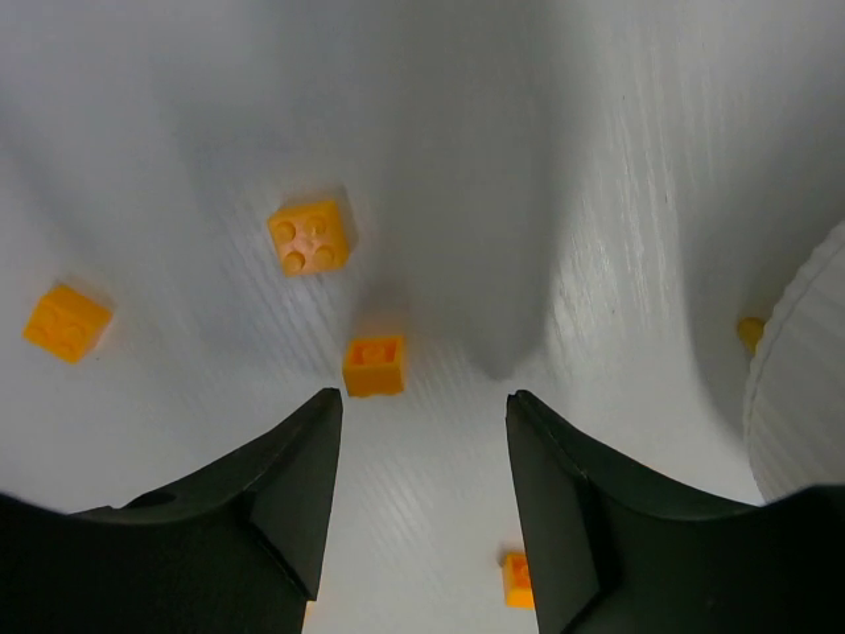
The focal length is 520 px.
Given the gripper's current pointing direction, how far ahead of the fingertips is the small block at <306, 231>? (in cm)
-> 2.0 centimeters
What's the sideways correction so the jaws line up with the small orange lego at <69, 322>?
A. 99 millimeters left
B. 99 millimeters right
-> A
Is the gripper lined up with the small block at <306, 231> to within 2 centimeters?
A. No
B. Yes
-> A
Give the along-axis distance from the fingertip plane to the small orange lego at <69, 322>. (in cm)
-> 1.5 centimeters
